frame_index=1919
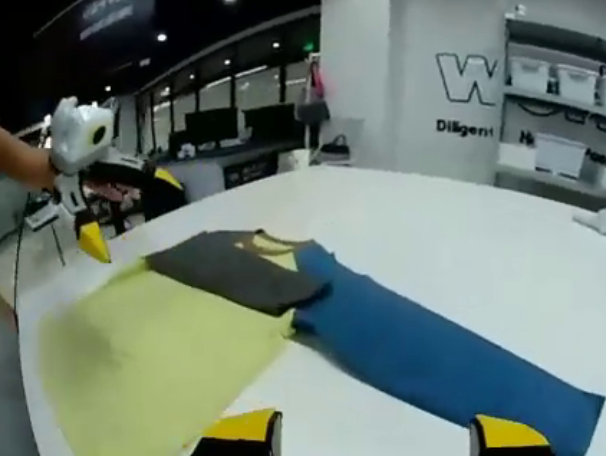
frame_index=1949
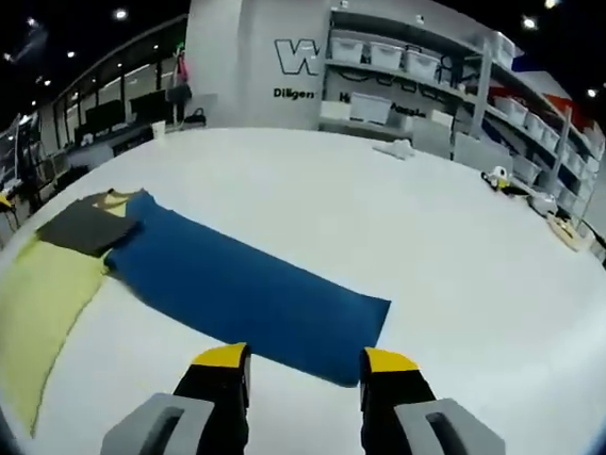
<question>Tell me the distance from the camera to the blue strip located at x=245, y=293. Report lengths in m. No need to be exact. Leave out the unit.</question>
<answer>0.2</answer>
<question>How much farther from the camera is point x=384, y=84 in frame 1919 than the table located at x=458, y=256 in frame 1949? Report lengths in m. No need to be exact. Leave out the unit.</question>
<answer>2.0</answer>
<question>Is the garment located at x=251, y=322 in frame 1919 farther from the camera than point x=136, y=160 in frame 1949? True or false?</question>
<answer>false</answer>
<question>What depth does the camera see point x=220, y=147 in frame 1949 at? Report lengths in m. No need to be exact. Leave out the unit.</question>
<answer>0.6</answer>
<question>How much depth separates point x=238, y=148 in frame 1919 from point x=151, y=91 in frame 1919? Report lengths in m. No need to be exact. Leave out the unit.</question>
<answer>2.9</answer>
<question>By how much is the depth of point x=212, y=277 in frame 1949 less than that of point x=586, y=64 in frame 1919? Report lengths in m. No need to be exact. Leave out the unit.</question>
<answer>1.2</answer>
